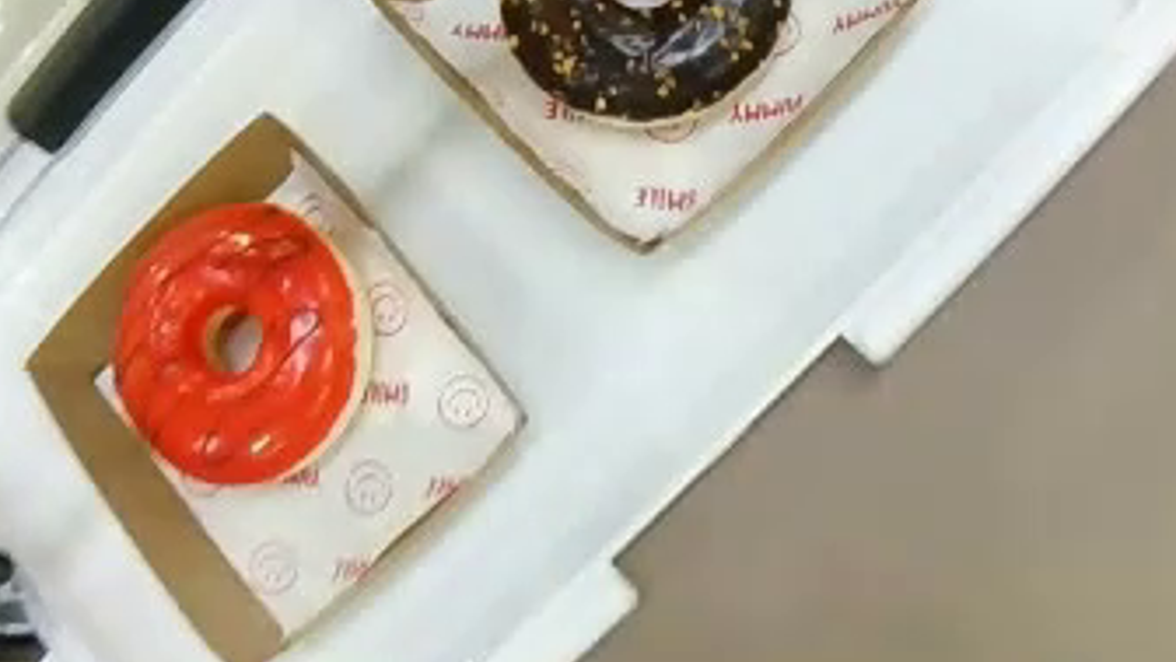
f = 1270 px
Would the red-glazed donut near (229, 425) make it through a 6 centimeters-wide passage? no
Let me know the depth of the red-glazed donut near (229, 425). about 38.3 centimeters
